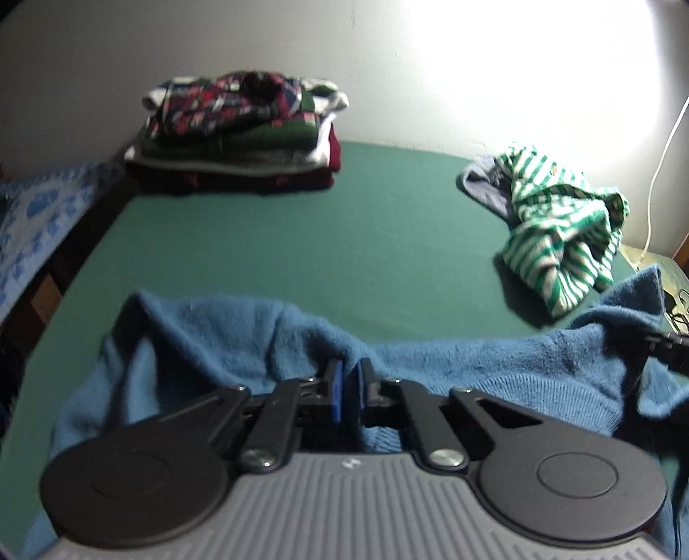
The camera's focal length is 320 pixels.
Estimate how far the surface at (138, 150) lies from the green bed near (302, 241) in the physical scene. (Unit: centimetres) 24
From this vantage point, how far off is the green bed near (302, 241) in centimetres? 31
How far back from the surface at (396, 389) is the surface at (217, 180) along the optical axis in centimetres? 24
Say the depth of the surface at (421, 222). (Unit: centimetres) 37
what depth is the surface at (138, 150) at
(Unit: centimetres) 30
How far does the camera sit from the surface at (404, 147) in centimetres? 55
